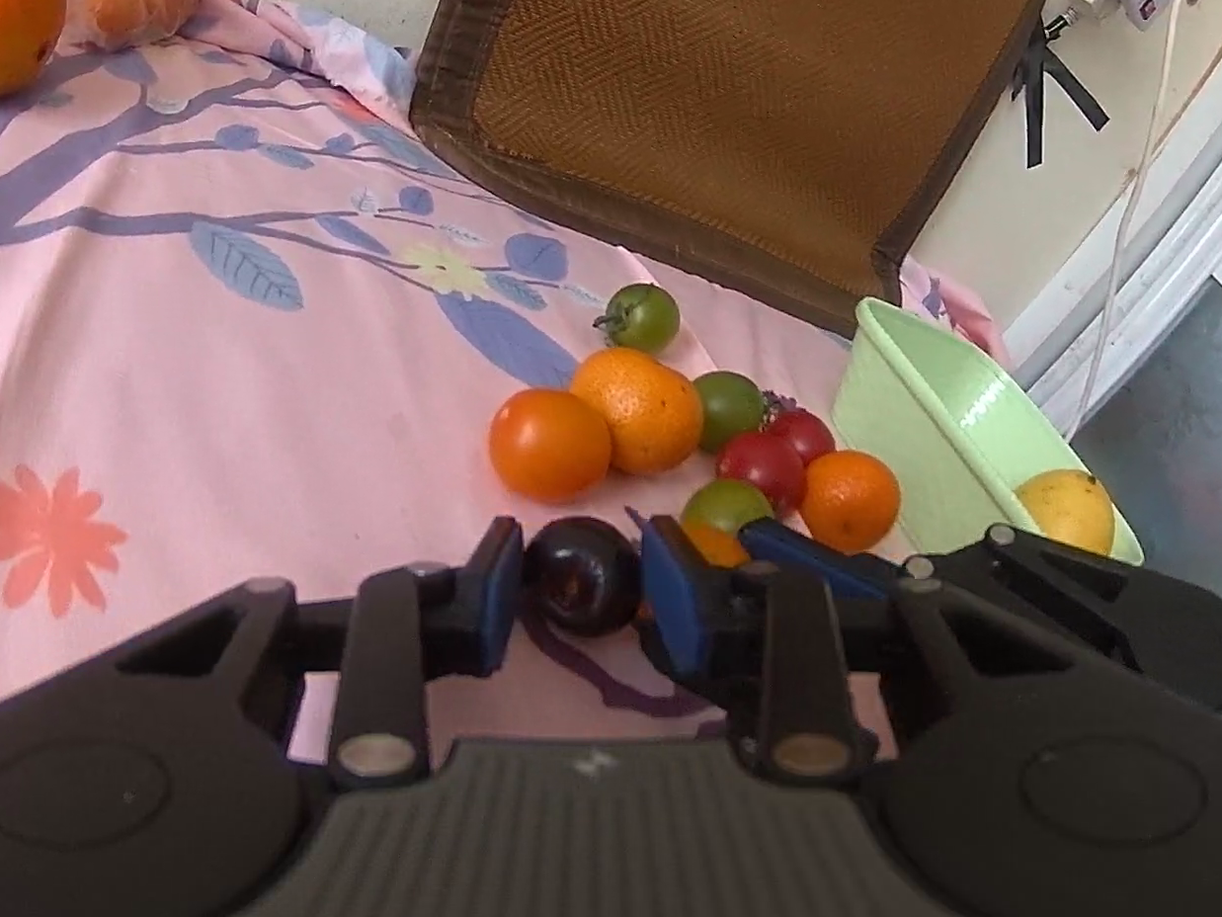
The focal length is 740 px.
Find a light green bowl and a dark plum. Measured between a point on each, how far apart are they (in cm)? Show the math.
Light green bowl: pixel (931, 404), depth ≈ 27.8 cm
Dark plum: pixel (580, 576), depth ≈ 14.5 cm
Difference in the image plane ≈ 14.2 cm
Depth difference = 27.8 - 14.5 = 13.3 cm
Distance = sqrt(difference in the image plane^2 + depth difference^2) = sqrt(14.2^2 + 13.3^2) = 19.5 cm
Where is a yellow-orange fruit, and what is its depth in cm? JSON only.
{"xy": [1064, 509], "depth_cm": 29.6}
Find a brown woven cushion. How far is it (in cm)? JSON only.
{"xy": [732, 11], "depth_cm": 39.1}
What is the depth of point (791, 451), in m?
0.239
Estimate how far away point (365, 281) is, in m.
0.228
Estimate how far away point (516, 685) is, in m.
0.149
